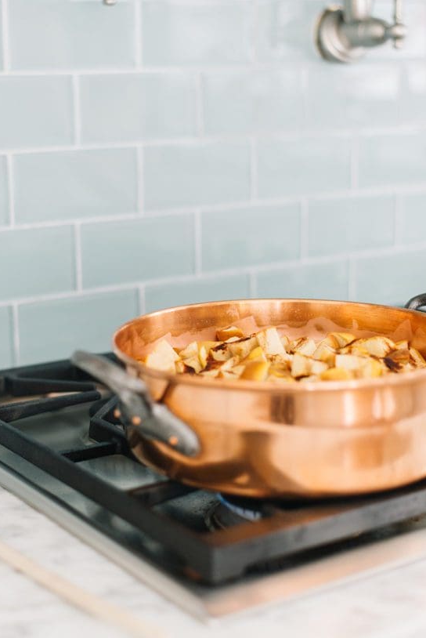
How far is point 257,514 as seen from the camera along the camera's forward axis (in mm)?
855

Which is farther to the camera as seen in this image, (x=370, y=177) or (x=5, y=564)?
(x=370, y=177)

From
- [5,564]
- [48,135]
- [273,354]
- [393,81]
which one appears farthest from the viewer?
[393,81]

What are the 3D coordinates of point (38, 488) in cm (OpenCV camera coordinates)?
(-16, 15, 90)

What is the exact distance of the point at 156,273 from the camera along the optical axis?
1375 mm

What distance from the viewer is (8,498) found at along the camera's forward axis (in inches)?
35.7

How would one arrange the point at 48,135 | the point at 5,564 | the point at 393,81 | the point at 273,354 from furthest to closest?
the point at 393,81, the point at 48,135, the point at 273,354, the point at 5,564

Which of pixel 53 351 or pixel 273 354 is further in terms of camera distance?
pixel 53 351

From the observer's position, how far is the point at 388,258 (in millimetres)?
1574

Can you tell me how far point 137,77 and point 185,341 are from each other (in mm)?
438

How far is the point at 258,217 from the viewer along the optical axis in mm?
1436

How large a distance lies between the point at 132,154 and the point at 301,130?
28cm

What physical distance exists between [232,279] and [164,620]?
790 mm

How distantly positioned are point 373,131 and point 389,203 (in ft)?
0.39

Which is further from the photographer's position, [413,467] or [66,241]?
[66,241]

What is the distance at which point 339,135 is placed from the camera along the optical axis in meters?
1.48

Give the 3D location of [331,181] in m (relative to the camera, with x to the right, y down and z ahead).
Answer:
(0.18, -0.21, 1.49)

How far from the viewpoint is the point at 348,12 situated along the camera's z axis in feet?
4.55

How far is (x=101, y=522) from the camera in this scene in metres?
0.85

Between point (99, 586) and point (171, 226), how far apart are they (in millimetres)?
709

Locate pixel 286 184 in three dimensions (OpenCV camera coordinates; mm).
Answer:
(108, -199, 1452)

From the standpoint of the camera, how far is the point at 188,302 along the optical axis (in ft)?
4.62

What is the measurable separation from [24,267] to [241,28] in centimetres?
45
